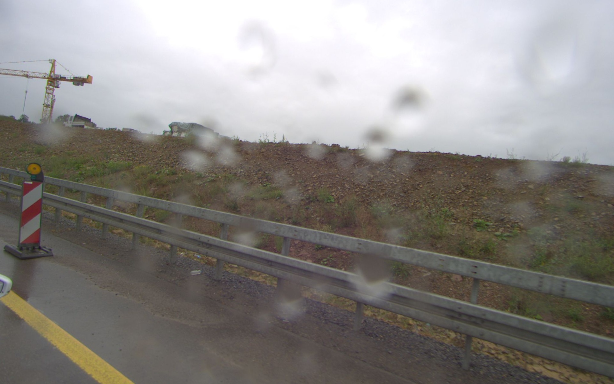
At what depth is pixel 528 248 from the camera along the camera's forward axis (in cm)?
811

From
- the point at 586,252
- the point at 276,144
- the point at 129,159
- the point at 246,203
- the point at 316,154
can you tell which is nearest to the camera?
the point at 586,252

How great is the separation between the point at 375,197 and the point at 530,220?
4.59 metres

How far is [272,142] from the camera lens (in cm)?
1889

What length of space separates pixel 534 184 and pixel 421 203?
3587 millimetres

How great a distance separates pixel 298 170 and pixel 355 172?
280 cm

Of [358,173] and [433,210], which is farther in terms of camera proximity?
[358,173]

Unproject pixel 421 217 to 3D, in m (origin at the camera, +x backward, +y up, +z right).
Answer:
(-9.25, -0.48, 3.31)

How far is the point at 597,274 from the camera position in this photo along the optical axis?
690 centimetres

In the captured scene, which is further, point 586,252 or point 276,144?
point 276,144

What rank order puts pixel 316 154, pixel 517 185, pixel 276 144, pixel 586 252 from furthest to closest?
pixel 276 144 → pixel 316 154 → pixel 517 185 → pixel 586 252

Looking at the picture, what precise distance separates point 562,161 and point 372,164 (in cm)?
679

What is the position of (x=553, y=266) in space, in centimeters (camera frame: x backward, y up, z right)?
(-682, -137, 530)

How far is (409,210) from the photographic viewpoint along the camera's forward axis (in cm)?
1064

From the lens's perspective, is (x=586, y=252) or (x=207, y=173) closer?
(x=586, y=252)

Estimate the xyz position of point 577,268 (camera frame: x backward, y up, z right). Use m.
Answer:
(-7.15, -1.47, 6.09)

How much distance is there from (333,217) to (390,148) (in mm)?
5788

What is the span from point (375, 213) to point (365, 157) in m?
4.94

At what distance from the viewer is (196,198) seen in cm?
1293

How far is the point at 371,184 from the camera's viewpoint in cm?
1244

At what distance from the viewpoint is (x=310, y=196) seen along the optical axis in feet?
40.4

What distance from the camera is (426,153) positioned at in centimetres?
1415

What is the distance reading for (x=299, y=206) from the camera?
447 inches
